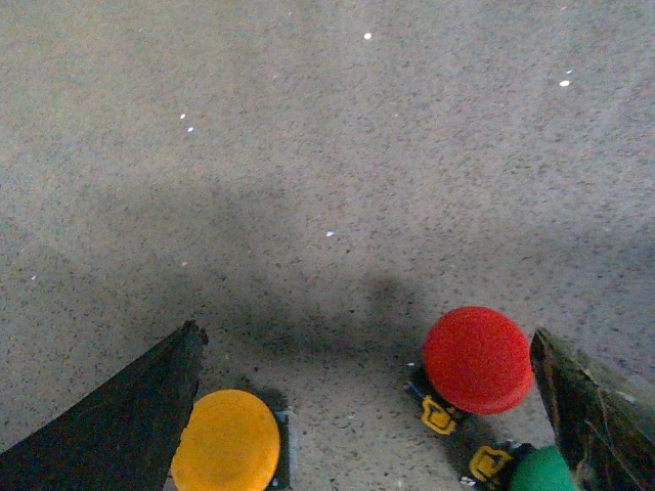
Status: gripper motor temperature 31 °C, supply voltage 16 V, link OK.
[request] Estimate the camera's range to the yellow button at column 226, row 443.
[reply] 0.136 m.
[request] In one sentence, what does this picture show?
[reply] Dark gripper fingers reach over a speckled grey surface with a few brightly coloured round buttons near the bottom of the view.
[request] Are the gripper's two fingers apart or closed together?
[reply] The two fingers are apart.
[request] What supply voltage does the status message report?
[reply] 16 V
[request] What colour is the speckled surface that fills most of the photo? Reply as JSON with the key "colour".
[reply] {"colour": "grey"}
